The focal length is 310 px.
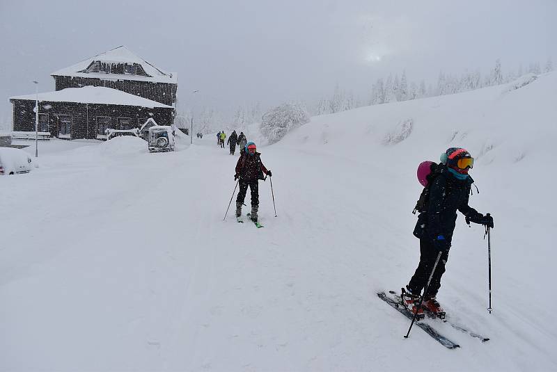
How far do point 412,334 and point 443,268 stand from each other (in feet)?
3.05

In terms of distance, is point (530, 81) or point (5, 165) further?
point (530, 81)

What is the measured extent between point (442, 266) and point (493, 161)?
10797 mm

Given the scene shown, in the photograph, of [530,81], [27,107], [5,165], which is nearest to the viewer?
[5,165]

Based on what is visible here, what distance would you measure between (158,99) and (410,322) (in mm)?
41030

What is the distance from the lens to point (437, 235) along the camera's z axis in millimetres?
3701

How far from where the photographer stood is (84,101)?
3156 centimetres

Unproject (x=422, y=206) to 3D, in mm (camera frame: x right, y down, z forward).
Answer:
(1796, 261, 3836)

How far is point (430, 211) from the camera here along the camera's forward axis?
374 cm

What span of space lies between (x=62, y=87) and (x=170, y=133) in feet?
70.7

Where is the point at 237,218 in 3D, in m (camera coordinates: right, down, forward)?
(-1.04, 0.83, 7.74)

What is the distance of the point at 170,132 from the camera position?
2562 centimetres

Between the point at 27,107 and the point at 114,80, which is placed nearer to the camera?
the point at 27,107

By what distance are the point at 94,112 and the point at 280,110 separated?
2190cm

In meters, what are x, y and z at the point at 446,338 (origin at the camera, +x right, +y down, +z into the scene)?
(1.89, 1.72, 3.46)

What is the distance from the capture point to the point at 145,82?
38.6 m

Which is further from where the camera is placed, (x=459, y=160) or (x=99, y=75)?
(x=99, y=75)

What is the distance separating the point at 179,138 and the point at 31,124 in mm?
15195

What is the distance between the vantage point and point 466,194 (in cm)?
373

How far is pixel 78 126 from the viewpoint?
1275 inches

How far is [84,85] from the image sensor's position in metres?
36.8

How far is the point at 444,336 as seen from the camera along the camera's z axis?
354 cm

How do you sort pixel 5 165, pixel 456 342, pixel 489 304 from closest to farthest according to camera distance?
pixel 456 342 → pixel 489 304 → pixel 5 165
